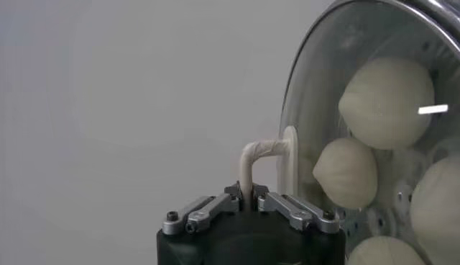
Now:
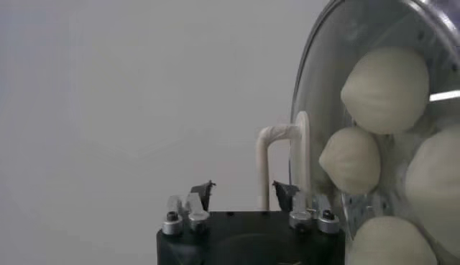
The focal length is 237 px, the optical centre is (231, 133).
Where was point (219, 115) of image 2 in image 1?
[209, 117]
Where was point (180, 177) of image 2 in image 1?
[167, 181]
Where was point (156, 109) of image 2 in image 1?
[142, 110]
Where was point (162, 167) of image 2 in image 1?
[148, 171]
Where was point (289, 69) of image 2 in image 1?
[282, 71]
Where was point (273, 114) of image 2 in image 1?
[265, 117]
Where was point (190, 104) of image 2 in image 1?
[178, 105]
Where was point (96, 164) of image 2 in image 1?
[78, 167]
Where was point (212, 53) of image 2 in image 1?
[202, 52]
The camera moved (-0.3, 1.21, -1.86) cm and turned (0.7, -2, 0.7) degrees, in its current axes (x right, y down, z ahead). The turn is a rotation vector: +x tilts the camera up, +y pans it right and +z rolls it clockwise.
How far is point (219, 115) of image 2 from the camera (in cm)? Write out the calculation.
Same point in image 1: (209, 117)
Lens distortion: small
With the camera's turn undone = (209, 117) rotated by (-0.7, 2, -0.7) degrees = (217, 120)
Disparity in y = 120 - 115 = 5 px, too small to triangulate
Depth by eye ≈ 51.1 cm
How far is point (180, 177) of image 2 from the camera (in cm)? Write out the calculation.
Same point in image 1: (167, 181)
Lens distortion: small
With the camera's turn undone = (167, 181) rotated by (-0.7, 2, -0.7) degrees = (176, 184)
Disparity in y = 184 - 177 = 7 px, too small to triangulate
Depth by eye ≈ 51.0 cm
